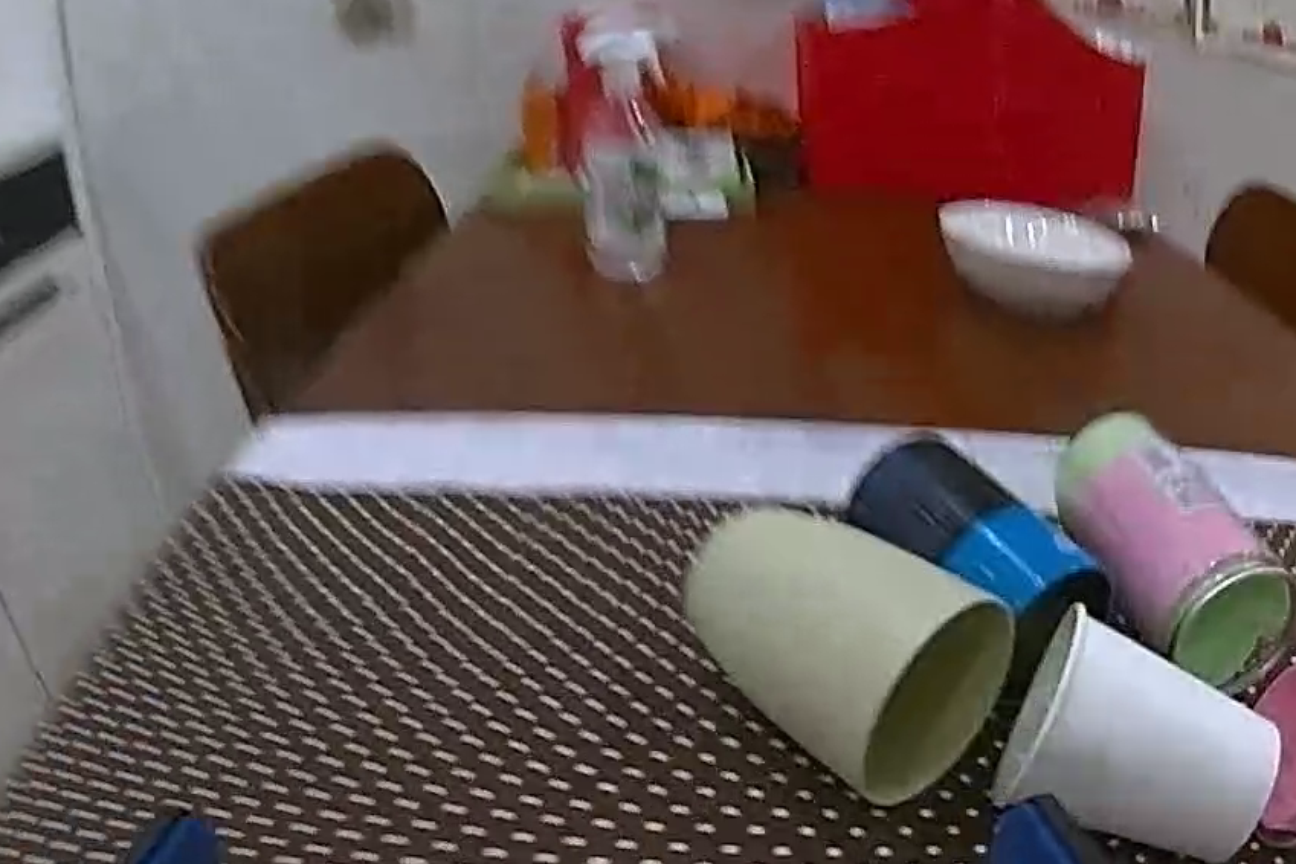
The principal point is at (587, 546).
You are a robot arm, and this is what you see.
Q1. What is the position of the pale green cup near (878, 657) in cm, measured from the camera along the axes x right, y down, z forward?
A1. (8.6, 3.4, 28.2)

